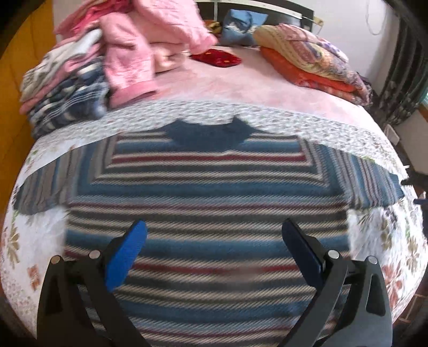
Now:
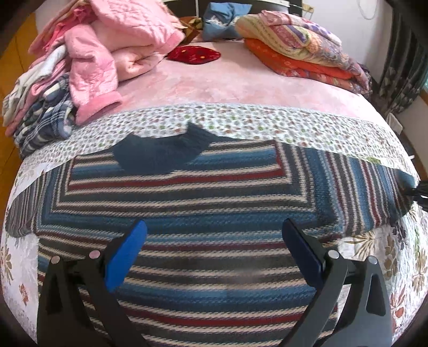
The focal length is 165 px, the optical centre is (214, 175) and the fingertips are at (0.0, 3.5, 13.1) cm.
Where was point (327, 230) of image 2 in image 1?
[338, 199]
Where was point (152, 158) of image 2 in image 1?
[205, 139]
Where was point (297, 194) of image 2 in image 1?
[315, 174]
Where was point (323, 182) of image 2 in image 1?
[332, 168]
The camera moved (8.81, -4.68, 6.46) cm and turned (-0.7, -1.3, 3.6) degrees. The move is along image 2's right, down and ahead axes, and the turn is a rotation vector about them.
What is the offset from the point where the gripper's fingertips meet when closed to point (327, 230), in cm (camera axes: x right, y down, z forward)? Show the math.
In image 1: (338, 199)
Lens distortion: too large to triangulate
Depth by eye: about 17.5 cm
Right of the camera: about 15.3 cm
Down from the camera: about 7.4 cm
From the fingertips = (right, down, depth) - fingertips = (15.3, 7.4, 17.5) - (0.0, 3.5, 13.1) = (15.3, 3.9, 4.4) cm
If I closed now, would that point be between the fingertips? no
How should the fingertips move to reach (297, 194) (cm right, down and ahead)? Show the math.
In image 1: (315, 174)
Lens distortion: too large to triangulate
Depth by eye: about 21.9 cm
Right of the camera: about 12.1 cm
Down from the camera: about 2.7 cm
From the fingertips = (right, down, depth) - fingertips = (12.1, 2.7, 21.9) - (0.0, 3.5, 13.1) = (12.1, -0.8, 8.8) cm
If I closed now, would that point be between the fingertips? no
